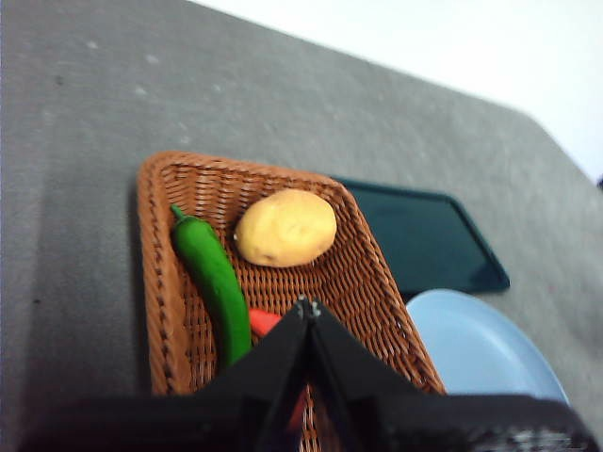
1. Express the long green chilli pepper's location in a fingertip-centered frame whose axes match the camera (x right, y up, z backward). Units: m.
(-0.070, -0.008, -0.183)
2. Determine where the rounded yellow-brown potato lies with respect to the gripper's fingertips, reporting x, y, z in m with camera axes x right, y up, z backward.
(-0.019, 0.029, -0.209)
